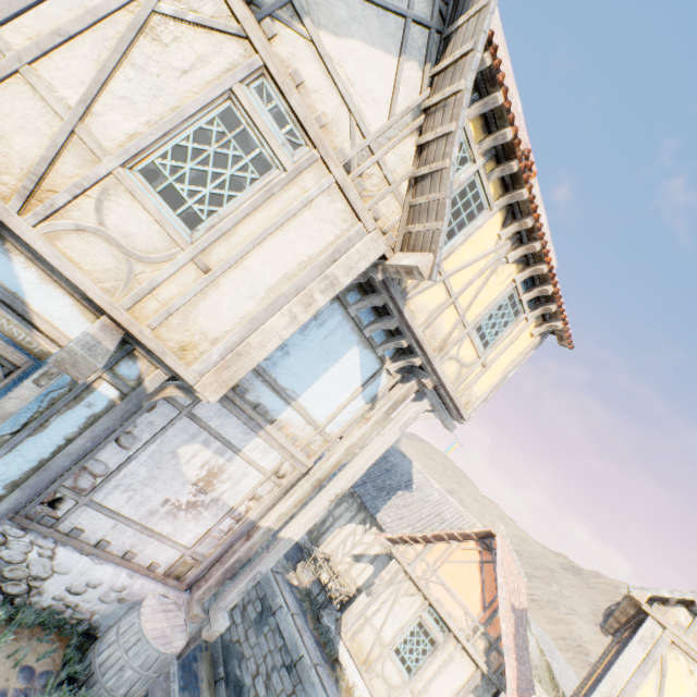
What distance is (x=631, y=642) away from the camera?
732cm

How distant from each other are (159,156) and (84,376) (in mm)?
2280

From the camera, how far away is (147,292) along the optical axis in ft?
11.9

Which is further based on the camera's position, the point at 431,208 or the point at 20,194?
the point at 431,208

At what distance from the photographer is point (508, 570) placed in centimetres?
1095

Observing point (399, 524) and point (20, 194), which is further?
point (399, 524)

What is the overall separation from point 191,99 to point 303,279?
2068 millimetres

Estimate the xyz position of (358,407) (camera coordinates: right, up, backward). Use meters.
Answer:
(0.20, -1.16, -6.83)

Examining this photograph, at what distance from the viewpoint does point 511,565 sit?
461 inches

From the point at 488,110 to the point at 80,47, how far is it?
5227mm

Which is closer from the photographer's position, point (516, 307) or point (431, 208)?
point (431, 208)

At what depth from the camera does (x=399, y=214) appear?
4.91 metres

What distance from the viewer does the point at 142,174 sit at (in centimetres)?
341

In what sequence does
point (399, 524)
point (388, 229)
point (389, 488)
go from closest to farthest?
point (388, 229), point (399, 524), point (389, 488)

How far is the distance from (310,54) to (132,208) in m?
2.65

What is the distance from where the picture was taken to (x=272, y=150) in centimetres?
381

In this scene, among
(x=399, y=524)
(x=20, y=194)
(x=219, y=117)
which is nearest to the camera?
(x=20, y=194)

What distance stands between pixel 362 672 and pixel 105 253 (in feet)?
42.6

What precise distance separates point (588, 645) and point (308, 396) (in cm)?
9976

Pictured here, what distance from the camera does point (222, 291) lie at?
3973mm

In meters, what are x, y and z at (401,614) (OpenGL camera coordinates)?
(1.65, -8.34, -10.91)

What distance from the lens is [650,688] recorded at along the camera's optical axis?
22.5 feet

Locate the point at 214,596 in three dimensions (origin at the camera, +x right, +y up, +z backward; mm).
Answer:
(-2573, -4741, -6668)
